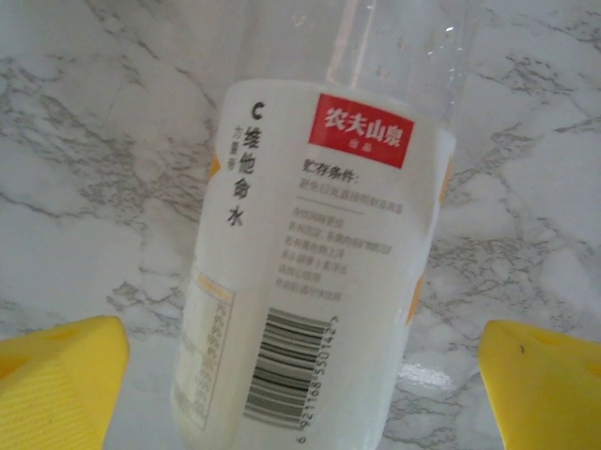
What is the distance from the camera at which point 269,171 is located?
0.078m

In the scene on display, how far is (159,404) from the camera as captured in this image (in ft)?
0.495

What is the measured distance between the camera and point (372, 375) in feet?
0.284

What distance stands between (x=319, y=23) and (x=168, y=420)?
0.556 feet

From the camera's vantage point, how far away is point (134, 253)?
14.2 cm

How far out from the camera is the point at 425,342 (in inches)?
6.18

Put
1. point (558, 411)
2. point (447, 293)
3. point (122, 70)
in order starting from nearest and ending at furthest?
point (558, 411) < point (122, 70) < point (447, 293)

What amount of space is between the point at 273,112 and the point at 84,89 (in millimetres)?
94

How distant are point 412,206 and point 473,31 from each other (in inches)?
3.97

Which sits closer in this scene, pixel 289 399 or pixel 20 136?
pixel 289 399

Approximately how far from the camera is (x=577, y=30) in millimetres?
145

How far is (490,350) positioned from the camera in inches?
3.57

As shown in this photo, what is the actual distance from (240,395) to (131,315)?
8.2cm

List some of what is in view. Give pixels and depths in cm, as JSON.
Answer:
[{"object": "white-labelled bottle", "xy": [310, 272], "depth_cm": 7.8}]

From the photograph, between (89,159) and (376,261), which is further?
(89,159)

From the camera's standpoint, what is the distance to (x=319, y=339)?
0.080m

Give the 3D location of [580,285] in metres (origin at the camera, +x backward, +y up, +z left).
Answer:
(-0.160, -0.027, -0.123)

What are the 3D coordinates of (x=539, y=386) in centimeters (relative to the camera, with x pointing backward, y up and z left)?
(-7.3, -3.3, -4.8)
